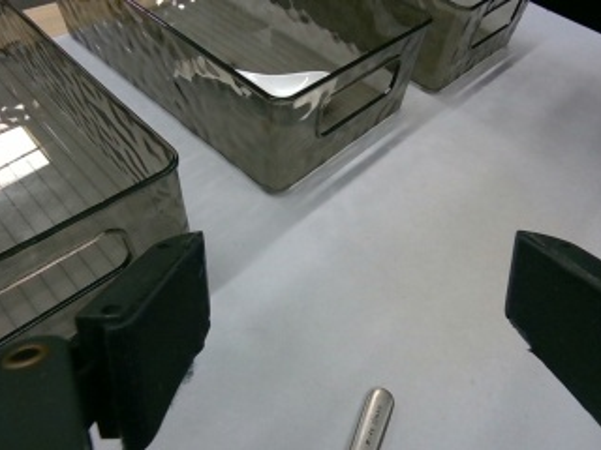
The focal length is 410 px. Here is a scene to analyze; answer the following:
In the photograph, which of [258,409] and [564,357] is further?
[258,409]

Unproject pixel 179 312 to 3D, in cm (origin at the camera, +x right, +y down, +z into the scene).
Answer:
(-2.3, 1.7, 8.1)

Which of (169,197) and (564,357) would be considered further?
(169,197)

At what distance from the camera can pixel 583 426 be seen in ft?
0.639

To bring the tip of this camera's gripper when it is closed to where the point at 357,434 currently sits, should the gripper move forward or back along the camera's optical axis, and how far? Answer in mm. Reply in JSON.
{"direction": "forward", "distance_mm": 75}

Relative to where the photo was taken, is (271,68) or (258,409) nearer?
(258,409)

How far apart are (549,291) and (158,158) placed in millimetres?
169

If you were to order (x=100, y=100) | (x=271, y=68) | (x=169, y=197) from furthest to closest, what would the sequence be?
(x=271, y=68) → (x=100, y=100) → (x=169, y=197)

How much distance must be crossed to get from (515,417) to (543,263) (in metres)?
0.155

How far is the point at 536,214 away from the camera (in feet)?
0.910

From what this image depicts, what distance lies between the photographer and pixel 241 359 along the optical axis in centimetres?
20.6

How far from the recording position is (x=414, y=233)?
260 mm

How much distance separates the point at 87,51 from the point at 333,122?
0.718 ft

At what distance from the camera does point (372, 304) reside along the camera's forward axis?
0.228m

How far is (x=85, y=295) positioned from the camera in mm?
195

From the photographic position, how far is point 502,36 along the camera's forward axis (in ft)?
1.253

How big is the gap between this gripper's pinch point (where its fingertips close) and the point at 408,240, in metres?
0.153

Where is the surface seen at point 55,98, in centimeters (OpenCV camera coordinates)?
(-17.0, -8.8, 29.4)

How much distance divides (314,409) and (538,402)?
0.380ft

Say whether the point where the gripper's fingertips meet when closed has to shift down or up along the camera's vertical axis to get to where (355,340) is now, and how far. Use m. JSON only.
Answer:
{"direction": "down", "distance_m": 0.054}

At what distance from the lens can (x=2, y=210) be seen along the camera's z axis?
0.246m

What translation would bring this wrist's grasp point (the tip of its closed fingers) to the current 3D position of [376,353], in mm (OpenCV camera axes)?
(23, 60, 99)

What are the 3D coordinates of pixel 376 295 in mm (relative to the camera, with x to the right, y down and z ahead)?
(44, 40, 232)

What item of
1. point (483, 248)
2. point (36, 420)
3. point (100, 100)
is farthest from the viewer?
point (483, 248)

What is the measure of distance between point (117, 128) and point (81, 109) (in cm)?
5.4

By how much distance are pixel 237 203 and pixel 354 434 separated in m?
0.150

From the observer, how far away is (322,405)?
19.4 centimetres
